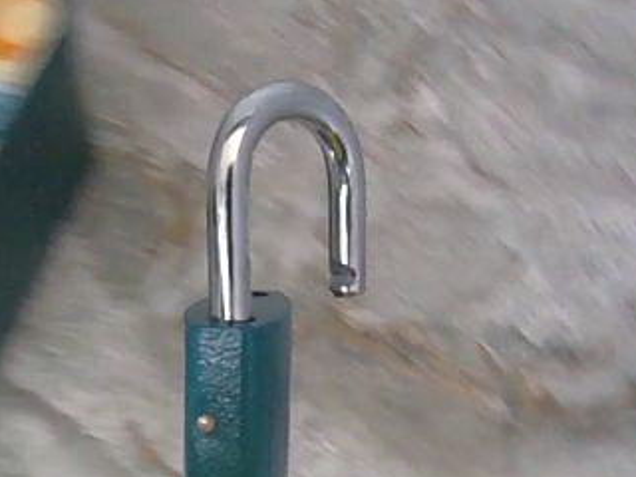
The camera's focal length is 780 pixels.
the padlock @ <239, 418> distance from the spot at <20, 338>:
16.6 centimetres.
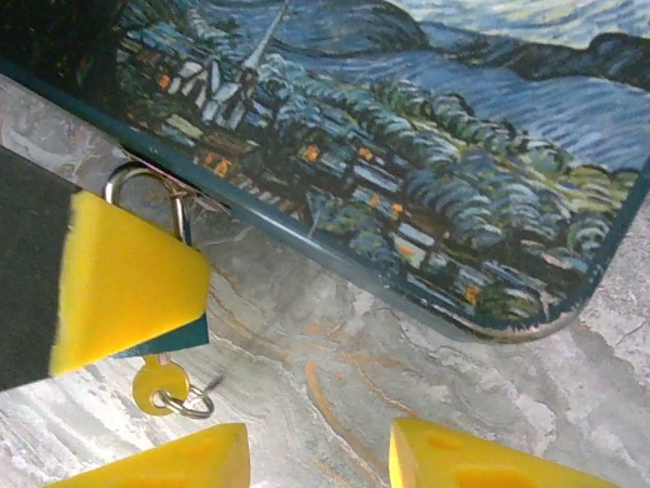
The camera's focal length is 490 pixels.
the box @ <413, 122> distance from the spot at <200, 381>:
11.6 centimetres.
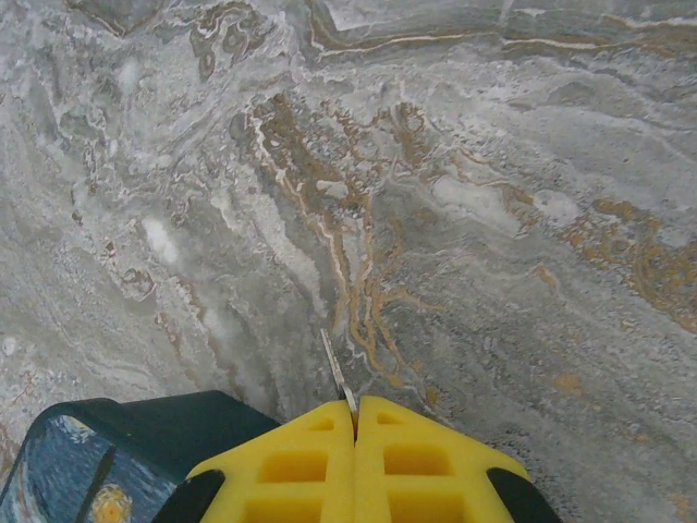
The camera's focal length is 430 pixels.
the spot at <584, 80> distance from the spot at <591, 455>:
14.2 centimetres.
